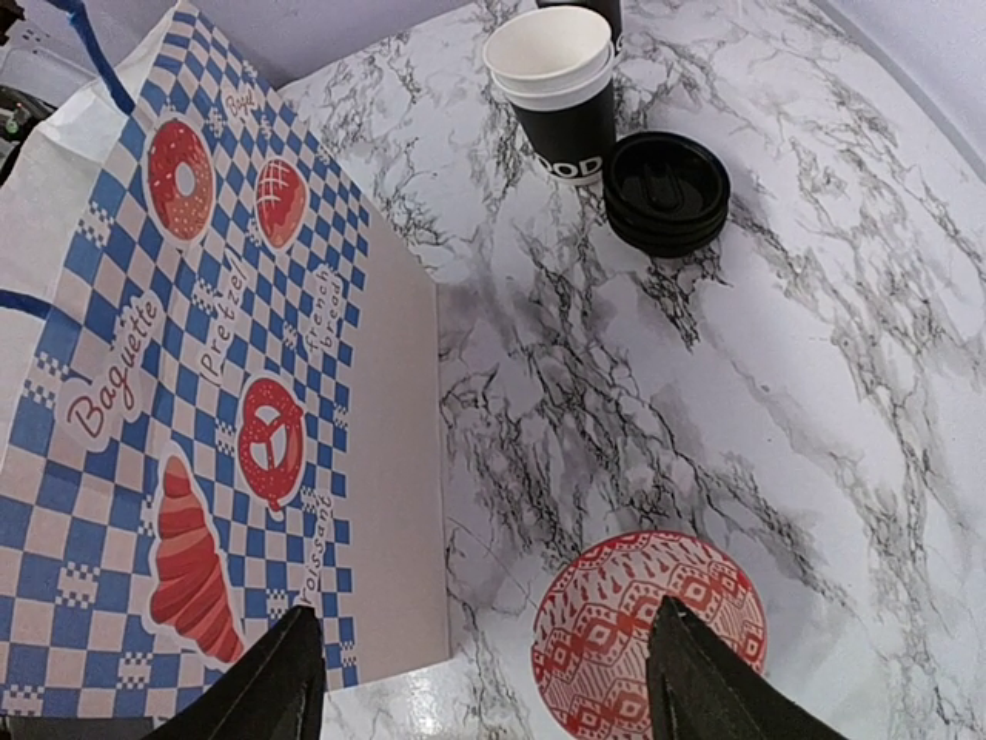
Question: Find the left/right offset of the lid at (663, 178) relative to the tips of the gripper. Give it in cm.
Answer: right by 13.1 cm

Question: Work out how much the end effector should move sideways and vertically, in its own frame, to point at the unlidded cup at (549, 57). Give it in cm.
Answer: right by 4.6 cm, up by 13.5 cm

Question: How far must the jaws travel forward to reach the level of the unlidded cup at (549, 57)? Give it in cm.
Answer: 30.3 cm

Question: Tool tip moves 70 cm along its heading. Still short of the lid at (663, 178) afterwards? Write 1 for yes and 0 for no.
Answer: 0

